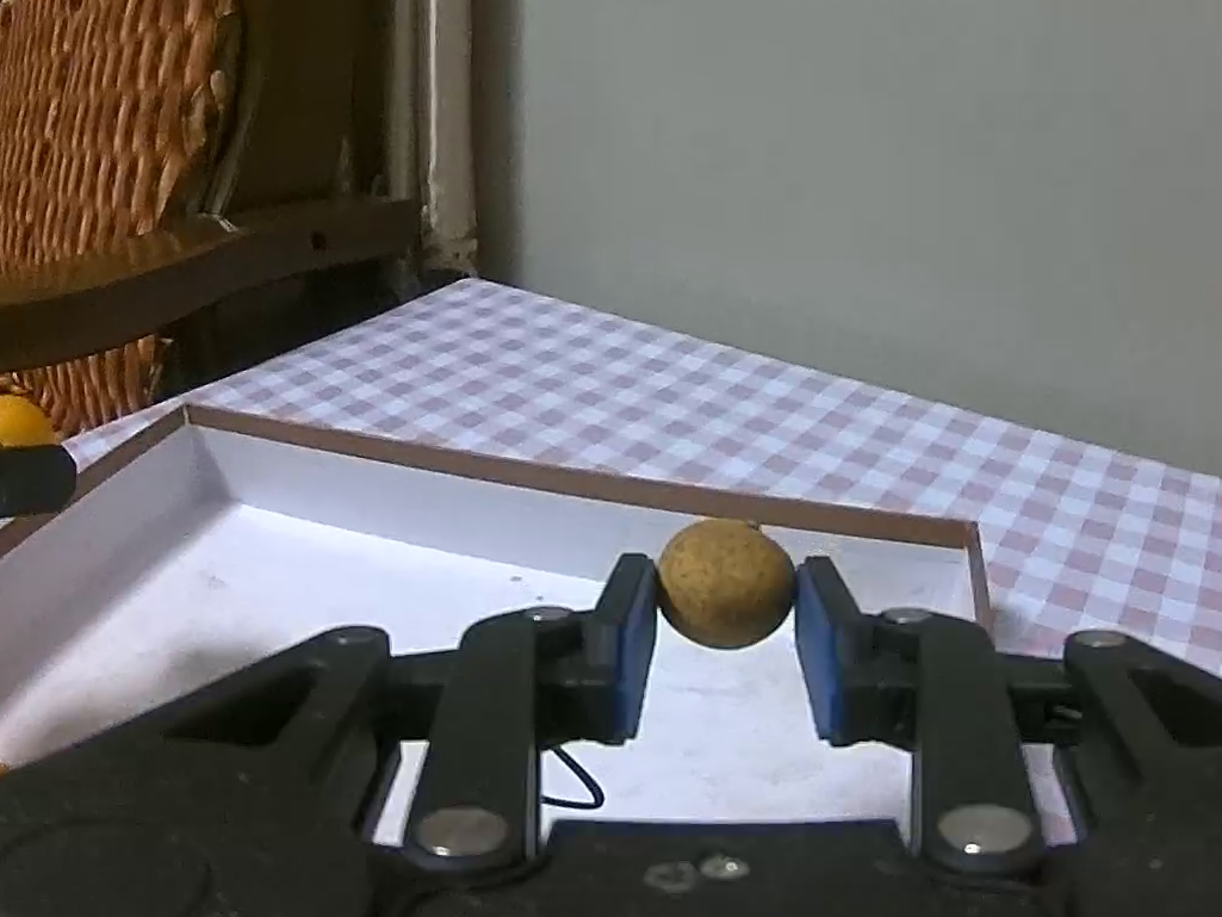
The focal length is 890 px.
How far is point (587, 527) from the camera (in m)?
0.31
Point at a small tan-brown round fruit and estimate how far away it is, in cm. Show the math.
Pixel: (724, 571)
Endpoints: (725, 520), (725, 648)
Apparent size = 648 − 520 = 128 px
Actual size ≈ 2.0 cm
Depth = focal length × actual size ÷ apparent size = 890 × 2.0 ÷ 128 = 13.9 cm
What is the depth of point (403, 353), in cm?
51.9
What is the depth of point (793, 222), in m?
0.55
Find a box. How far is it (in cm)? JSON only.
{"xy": [208, 545], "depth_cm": 31.3}
